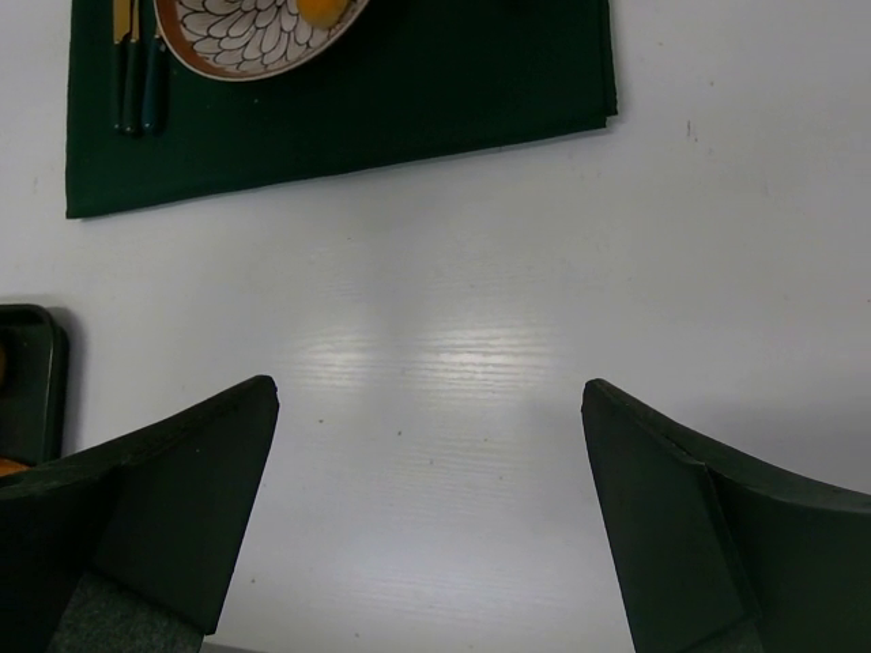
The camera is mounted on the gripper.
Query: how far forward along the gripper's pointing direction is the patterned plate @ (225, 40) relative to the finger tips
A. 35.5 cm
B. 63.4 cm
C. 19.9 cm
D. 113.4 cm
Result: A
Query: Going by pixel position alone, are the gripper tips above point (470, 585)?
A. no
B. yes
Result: B
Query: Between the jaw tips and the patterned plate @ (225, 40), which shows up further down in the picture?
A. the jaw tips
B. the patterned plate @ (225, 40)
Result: A
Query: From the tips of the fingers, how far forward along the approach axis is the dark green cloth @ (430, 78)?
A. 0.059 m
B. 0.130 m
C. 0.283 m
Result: C
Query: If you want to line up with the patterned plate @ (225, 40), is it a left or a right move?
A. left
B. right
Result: A
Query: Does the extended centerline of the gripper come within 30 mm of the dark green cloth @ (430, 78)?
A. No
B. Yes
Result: A
